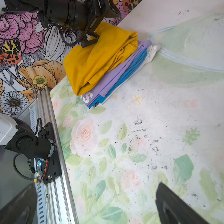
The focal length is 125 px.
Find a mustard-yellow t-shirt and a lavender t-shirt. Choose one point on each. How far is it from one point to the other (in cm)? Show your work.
Mustard-yellow t-shirt: at (95, 58), depth ≈ 35.4 cm
Lavender t-shirt: at (113, 77), depth ≈ 34.1 cm
Difference across the image ≈ 7.6 cm
Depth difference = 35.4 − 34.1 = 1.3 cm
Total distance = √(difference across the image² + depth difference²) = √(7.6² + 1.3²) = 7.7 cm
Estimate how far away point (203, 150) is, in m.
0.226
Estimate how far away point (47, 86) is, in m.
0.617
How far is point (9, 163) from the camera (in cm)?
55.1
